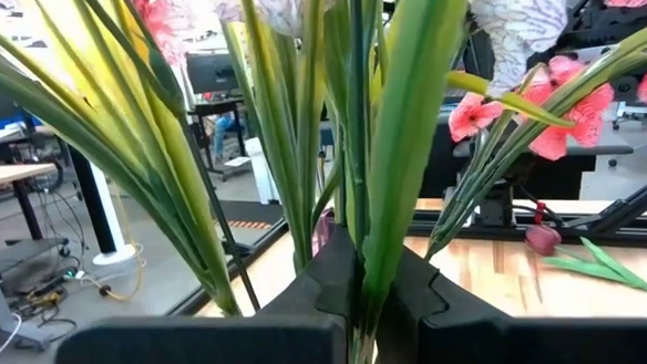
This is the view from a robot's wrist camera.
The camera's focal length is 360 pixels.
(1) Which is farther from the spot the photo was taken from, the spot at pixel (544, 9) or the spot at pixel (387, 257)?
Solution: the spot at pixel (544, 9)
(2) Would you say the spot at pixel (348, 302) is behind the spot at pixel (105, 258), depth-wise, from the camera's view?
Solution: nope
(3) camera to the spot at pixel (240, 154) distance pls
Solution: 4.79 meters
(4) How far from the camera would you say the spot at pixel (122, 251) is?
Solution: 2.74 meters
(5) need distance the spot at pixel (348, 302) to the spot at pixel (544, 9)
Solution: 0.10 meters
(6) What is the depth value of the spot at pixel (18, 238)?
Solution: 3.09 meters
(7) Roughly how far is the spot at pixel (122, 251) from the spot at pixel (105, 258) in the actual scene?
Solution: 0.12 meters
